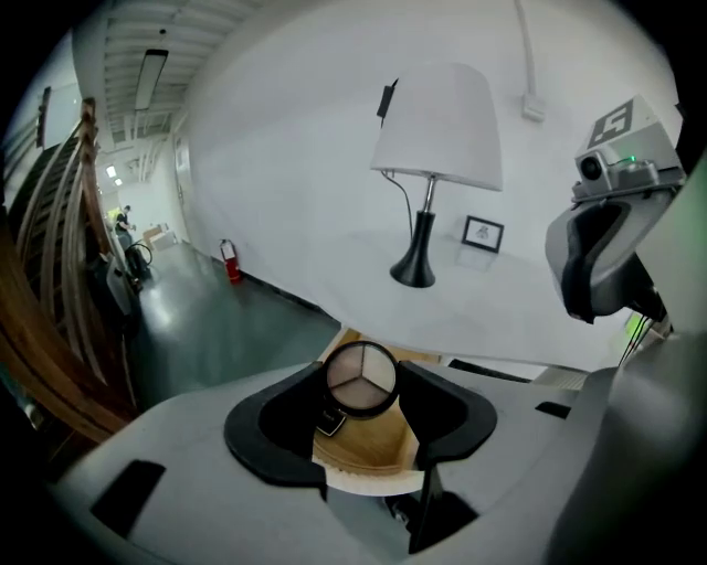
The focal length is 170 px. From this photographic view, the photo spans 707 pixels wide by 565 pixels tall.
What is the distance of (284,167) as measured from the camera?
810 millimetres

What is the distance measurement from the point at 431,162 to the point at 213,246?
254.0 cm

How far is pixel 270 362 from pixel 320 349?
0.339 meters

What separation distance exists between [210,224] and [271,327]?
5.157 feet

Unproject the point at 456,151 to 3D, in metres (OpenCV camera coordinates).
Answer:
(0.109, -0.144, 0.142)

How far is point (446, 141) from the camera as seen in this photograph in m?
0.141

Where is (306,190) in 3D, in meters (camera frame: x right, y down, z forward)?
(-0.283, -0.498, 0.825)

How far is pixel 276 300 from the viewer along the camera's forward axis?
138.8 centimetres

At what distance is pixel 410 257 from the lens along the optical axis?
0.316m

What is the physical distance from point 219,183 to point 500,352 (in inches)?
80.97

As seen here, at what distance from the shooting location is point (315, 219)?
34.81 inches

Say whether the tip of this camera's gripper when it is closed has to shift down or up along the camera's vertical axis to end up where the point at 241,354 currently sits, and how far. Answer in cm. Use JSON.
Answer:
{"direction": "down", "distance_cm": 44.2}

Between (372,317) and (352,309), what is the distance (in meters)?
0.033

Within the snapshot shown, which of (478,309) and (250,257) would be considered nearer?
(478,309)

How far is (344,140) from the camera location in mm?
621

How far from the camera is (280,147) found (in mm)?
759

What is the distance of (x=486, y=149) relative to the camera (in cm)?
14.0

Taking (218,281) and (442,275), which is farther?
(218,281)

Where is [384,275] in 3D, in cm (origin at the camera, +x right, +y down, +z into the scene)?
(5.5, -1.3, 34.4)

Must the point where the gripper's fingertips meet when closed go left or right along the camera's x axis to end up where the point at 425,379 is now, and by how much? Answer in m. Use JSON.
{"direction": "right", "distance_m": 0.023}

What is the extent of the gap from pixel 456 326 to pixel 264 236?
1.333 metres

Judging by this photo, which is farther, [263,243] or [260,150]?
[263,243]

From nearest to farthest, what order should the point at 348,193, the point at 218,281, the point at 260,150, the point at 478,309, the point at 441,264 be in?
1. the point at 478,309
2. the point at 441,264
3. the point at 348,193
4. the point at 260,150
5. the point at 218,281

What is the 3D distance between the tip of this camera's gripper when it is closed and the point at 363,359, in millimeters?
14

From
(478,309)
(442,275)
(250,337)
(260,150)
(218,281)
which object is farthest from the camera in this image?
(218,281)

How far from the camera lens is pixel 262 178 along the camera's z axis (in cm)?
91.8

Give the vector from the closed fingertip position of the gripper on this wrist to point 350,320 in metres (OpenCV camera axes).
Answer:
(-0.019, 0.002, 0.123)
